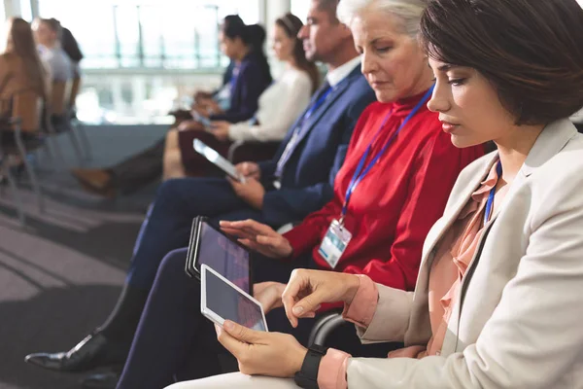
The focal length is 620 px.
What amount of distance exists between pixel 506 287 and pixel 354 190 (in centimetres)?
74

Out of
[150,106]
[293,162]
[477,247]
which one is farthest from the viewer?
[150,106]

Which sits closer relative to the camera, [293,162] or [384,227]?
[384,227]

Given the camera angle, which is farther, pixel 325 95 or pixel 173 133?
pixel 173 133

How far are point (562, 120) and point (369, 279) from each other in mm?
483

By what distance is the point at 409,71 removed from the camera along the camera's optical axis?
147cm

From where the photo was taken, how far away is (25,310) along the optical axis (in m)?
2.70

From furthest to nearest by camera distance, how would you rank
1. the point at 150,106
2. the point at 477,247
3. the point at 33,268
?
the point at 150,106 → the point at 33,268 → the point at 477,247

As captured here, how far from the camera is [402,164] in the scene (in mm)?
1409

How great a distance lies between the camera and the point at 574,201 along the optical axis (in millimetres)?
780

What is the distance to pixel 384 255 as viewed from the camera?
1495 mm

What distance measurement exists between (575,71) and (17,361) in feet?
6.96

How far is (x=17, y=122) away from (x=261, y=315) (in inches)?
118

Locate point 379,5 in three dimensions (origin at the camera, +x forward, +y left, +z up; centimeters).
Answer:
(144, -20, 44)

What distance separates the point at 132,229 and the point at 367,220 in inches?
105

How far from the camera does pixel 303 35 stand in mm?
2430

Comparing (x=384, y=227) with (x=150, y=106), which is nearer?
(x=384, y=227)

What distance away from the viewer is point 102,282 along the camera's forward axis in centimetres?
301

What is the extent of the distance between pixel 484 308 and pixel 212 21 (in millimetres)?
7129

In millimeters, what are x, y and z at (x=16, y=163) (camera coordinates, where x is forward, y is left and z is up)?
(4980, 2204, 245)

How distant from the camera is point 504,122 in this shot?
36.1 inches

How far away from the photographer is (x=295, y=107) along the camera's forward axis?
126 inches

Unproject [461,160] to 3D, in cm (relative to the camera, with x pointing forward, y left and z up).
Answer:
(131, -36, 7)
